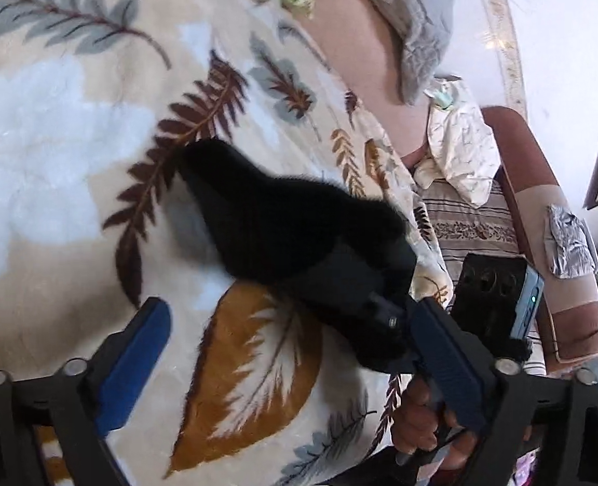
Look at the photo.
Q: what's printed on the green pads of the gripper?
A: the pads are blue, and look plain
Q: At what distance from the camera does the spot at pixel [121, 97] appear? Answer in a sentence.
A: In camera coordinates, the spot at pixel [121, 97] has a depth of 0.125 m.
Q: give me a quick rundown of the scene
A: A gripper with blue pads is over a pale blanket printed with leaves, with a blurry black item between its jaws. A hand is holding a black device at the lower right. Behind that there's brown and beige upholstered furniture with some cloth items lying on it.
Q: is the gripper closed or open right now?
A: The gripper is open, with its two blue pads spread apart.
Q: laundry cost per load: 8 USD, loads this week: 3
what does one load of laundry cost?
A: 8 USD
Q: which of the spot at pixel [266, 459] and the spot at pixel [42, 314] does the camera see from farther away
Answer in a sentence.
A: Of the two, the spot at pixel [266, 459] and the spot at pixel [42, 314], the farther is the spot at pixel [266, 459].
